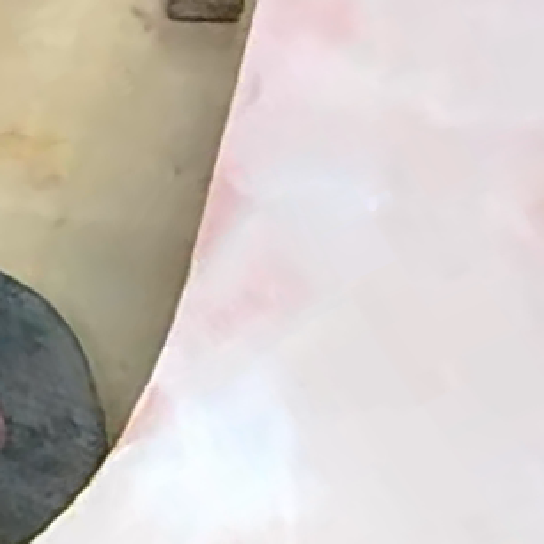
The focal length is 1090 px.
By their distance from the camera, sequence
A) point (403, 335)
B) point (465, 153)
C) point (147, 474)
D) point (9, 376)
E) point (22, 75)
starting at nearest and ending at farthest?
1. point (147, 474)
2. point (403, 335)
3. point (465, 153)
4. point (9, 376)
5. point (22, 75)

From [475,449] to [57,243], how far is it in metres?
0.242

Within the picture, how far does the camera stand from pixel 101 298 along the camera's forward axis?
1.489 ft

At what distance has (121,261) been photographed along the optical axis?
0.463m

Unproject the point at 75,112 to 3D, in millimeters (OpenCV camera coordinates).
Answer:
(-94, -76, 513)

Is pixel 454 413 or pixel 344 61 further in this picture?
pixel 344 61

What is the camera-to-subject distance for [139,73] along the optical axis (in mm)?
525

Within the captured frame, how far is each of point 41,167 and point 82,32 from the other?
8.8 centimetres

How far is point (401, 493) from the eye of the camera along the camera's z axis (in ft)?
0.909

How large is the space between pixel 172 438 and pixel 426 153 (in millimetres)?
121

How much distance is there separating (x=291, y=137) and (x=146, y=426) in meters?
0.105

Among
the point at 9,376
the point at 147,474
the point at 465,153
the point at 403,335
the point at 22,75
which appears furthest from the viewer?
the point at 22,75

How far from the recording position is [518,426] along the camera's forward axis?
0.286m

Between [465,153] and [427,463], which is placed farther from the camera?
[465,153]

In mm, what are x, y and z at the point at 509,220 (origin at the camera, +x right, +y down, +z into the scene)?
(69, -15, 323)

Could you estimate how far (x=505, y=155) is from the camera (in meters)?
0.335

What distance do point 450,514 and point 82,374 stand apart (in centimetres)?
17.5

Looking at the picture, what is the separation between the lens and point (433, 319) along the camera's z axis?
0.303 m

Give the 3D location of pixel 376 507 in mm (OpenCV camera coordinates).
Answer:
(25, 57, 275)

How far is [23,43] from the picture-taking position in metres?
0.536

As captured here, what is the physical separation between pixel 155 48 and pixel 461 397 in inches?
11.88

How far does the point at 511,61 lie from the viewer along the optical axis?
361mm
